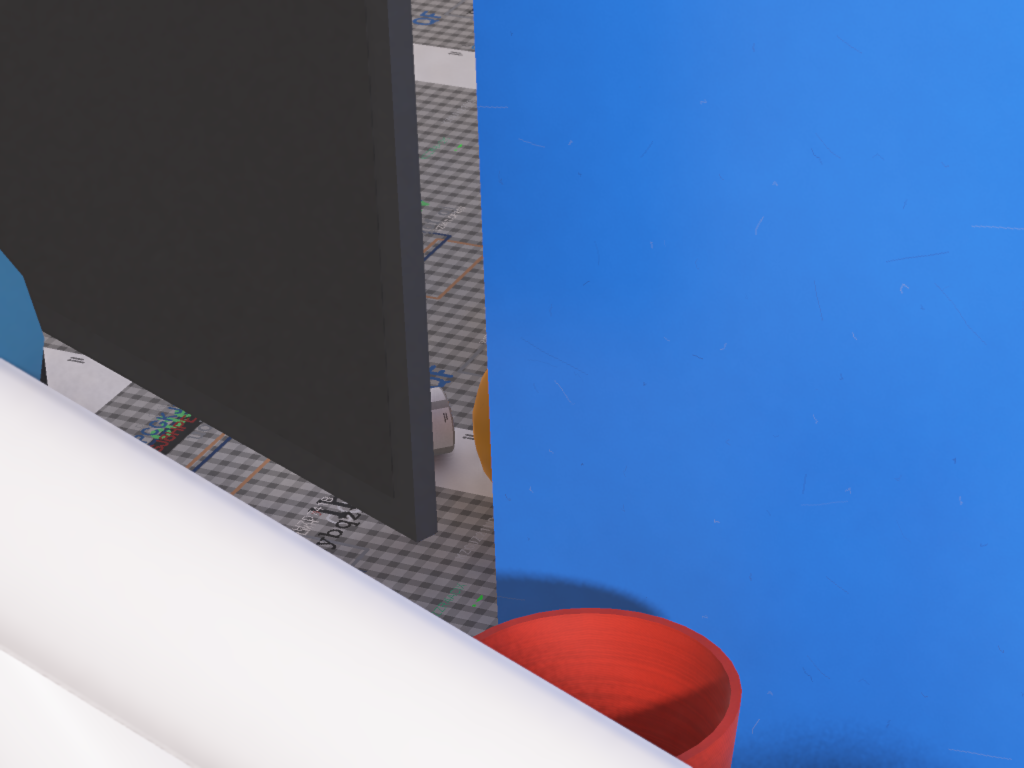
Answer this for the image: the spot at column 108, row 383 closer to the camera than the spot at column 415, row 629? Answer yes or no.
No.
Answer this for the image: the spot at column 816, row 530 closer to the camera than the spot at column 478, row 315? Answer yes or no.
Yes.
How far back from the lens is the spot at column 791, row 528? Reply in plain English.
That's 886 mm.
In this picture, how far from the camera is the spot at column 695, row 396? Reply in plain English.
Approximately 886 mm.
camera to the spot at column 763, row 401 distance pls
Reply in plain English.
I'd say 872 mm.
